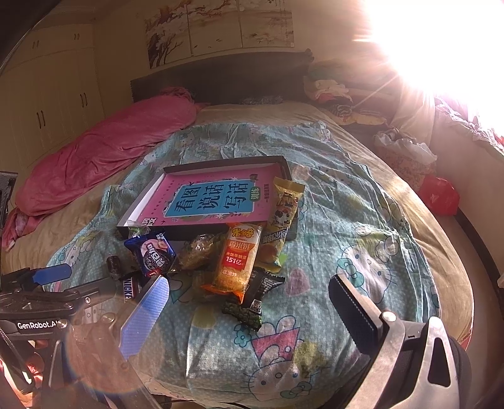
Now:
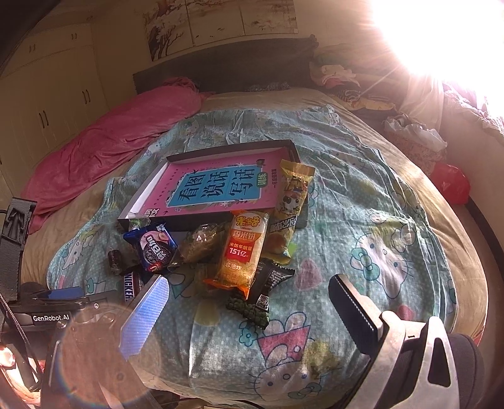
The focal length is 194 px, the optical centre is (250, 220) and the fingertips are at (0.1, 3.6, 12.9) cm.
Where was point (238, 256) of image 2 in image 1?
[233, 264]
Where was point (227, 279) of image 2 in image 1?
[223, 285]
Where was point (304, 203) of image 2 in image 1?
[294, 217]
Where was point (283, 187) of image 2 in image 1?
[275, 203]
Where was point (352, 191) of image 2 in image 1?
[339, 206]
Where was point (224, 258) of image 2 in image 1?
[221, 265]
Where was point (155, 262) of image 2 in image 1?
[154, 269]
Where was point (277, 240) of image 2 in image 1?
[269, 250]
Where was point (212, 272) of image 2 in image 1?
[209, 279]
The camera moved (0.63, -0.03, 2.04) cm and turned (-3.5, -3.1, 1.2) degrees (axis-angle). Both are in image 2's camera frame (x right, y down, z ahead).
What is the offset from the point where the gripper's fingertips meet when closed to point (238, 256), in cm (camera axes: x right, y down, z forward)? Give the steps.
Match in image 1: (233, 264)
Lens distortion: small
Without the rotation = (233, 264) rotated by (3.5, 3.1, -1.2) degrees = (244, 252)
Parallax in x = 244 - 238 = 6 px, too small to triangulate
Estimated depth ~ 18.4 cm
Right of the camera = (x - centre x) * depth / focal length = (238 - 250) * 18.4 / 194 = -1.1 cm
Down from the camera = (y - centre y) * depth / focal length = (256 - 220) * 18.4 / 194 = 3.4 cm
From the fingertips = (right, down, depth) - fingertips = (-1.1, 3.4, 18.4) - (0.1, 3.6, 12.9) = (-1.2, -0.2, 5.5) cm
Would the fingertips close on that exact spot? no
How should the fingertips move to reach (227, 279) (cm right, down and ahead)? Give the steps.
Match in image 1: (223, 285)
Lens distortion: small
Without the rotation = (223, 285) rotated by (3.5, 3.1, -1.2) degrees = (235, 272)
Parallax in x = 235 - 227 = 8 px, too small to triangulate
Estimated depth ~ 17.4 cm
Right of the camera ~ -2.1 cm
Down from the camera ~ 5.5 cm
From the fingertips = (right, down, depth) - fingertips = (-2.1, 5.5, 17.4) - (0.1, 3.6, 12.9) = (-2.2, 1.9, 4.5) cm
Would the fingertips close on that exact spot? no
